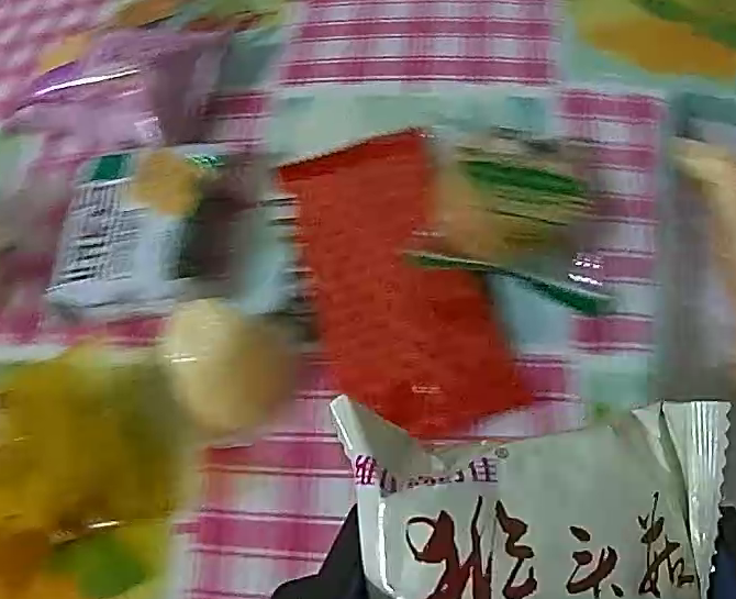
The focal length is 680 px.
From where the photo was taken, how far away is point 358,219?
0.24m

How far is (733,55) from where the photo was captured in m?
0.27

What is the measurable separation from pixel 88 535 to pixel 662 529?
186 millimetres

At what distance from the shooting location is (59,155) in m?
0.29

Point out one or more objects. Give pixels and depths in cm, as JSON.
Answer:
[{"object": "tabletop", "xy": [433, 12], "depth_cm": 30.0}, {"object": "red pack", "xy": [405, 281], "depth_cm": 22.3}, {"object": "white snack pack", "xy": [537, 573], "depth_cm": 9.2}, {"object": "purple pack", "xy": [125, 95], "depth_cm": 26.1}, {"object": "yellow pack", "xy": [26, 512], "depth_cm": 17.3}]

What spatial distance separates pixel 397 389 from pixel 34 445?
0.11 m

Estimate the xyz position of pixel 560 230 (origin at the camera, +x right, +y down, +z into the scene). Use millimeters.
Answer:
(62, -23, 212)

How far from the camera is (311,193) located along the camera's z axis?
245mm

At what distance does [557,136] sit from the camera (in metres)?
0.26

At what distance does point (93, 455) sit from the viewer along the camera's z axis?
0.19 m

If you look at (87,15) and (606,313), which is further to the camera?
(87,15)

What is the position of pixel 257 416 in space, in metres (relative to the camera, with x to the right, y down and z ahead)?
(-0.036, 0.036, 0.214)

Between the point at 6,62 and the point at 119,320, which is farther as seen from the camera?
the point at 6,62

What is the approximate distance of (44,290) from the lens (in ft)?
0.84

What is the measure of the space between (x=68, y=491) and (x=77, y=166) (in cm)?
16.2

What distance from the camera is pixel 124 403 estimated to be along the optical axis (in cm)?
22.8

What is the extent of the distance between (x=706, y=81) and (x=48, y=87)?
0.958ft

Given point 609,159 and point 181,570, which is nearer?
point 181,570
